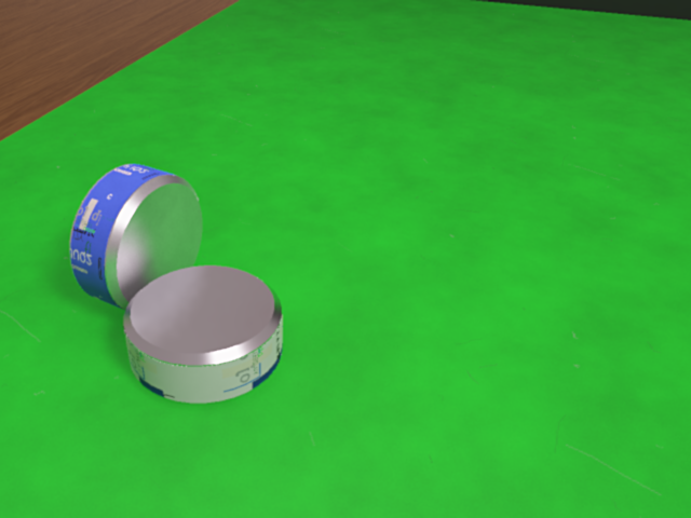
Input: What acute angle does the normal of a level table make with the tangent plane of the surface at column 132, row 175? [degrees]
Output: ~89 degrees
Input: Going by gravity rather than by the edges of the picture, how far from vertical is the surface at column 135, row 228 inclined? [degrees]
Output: ~0 degrees
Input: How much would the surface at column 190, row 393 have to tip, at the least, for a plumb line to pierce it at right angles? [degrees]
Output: ~90 degrees
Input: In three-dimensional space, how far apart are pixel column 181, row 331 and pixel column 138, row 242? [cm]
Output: ~6.4 centimetres
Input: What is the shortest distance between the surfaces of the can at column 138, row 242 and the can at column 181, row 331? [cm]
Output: ~0.6 centimetres
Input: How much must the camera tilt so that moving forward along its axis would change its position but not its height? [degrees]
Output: ~34 degrees
